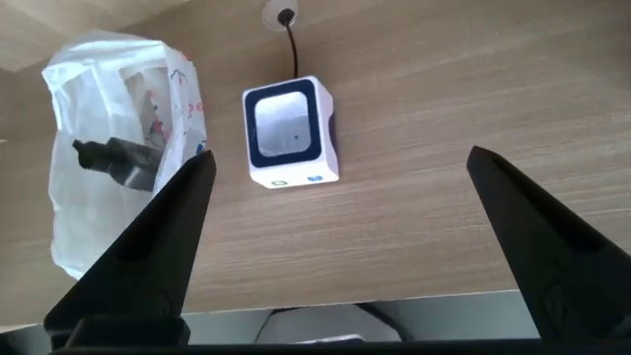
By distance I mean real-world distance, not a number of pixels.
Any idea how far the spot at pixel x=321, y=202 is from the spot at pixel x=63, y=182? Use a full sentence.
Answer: Measured point to point, the spot at pixel x=321, y=202 and the spot at pixel x=63, y=182 are 37.6 cm apart.
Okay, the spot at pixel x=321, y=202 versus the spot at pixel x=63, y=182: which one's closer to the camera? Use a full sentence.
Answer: In the comparison between the spot at pixel x=321, y=202 and the spot at pixel x=63, y=182, the closer to the camera is the spot at pixel x=321, y=202.
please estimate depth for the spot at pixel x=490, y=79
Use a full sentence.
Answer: From the lens, the spot at pixel x=490, y=79 is about 35.4 cm away.
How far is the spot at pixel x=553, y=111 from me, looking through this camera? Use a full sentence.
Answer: The camera is separated from the spot at pixel x=553, y=111 by 32.8 cm.
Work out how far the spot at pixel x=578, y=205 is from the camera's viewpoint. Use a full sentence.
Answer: As far as I can tell, the spot at pixel x=578, y=205 is 30.5 cm from the camera.
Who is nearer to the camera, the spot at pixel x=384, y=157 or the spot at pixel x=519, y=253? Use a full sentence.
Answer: Comparing how far the spot at pixel x=384, y=157 and the spot at pixel x=519, y=253 are from the camera, the nearer is the spot at pixel x=519, y=253.
